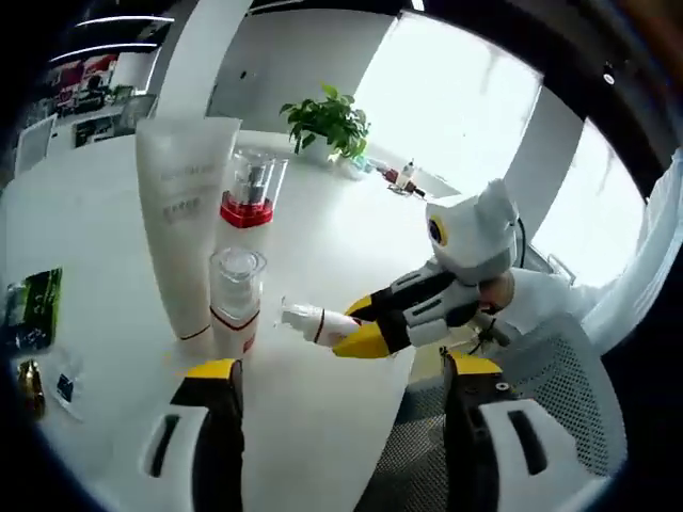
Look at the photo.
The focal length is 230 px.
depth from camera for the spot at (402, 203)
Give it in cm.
approximately 95 cm
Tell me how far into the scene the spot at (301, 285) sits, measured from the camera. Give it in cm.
approximately 30 cm
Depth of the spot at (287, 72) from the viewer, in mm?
approximately 2069 mm
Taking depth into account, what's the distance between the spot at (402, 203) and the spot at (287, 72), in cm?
approximately 257 cm
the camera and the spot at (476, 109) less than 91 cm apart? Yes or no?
no
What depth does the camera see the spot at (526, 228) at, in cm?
approximately 179 cm
